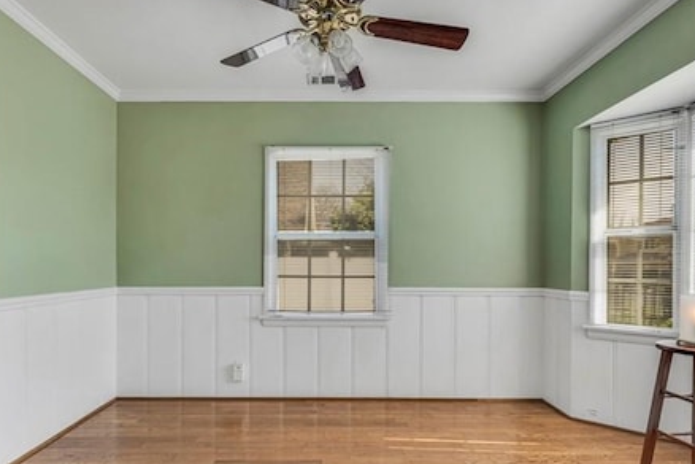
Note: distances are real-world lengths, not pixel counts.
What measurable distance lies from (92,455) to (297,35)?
262cm

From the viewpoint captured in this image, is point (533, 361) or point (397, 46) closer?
point (397, 46)

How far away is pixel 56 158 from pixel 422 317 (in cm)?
288

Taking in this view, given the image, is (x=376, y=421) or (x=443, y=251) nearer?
(x=376, y=421)

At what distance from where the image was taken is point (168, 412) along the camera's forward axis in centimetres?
349

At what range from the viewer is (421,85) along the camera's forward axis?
380 centimetres

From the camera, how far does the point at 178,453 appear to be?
2.73 m

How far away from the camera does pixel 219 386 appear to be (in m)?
3.80

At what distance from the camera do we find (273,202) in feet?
13.0

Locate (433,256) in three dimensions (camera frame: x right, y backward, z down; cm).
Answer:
(71, -393, 21)

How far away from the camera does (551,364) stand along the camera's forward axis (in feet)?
12.3

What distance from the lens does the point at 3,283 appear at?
2.55 meters

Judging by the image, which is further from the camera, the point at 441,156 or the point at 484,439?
the point at 441,156

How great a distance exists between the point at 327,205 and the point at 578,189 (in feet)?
6.23

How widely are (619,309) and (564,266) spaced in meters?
0.48

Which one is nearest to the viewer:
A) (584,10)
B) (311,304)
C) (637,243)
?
(584,10)

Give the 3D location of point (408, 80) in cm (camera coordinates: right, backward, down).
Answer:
(46, -371, -113)

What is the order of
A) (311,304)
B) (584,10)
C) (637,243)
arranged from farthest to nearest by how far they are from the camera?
(311,304)
(637,243)
(584,10)

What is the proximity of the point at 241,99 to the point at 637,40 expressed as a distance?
275 cm

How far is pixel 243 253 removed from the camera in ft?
12.8

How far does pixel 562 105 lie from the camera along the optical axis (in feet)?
12.2

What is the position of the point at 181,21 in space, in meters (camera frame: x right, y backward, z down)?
(-0.96, -2.82, -1.20)

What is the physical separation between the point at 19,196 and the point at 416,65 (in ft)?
8.67
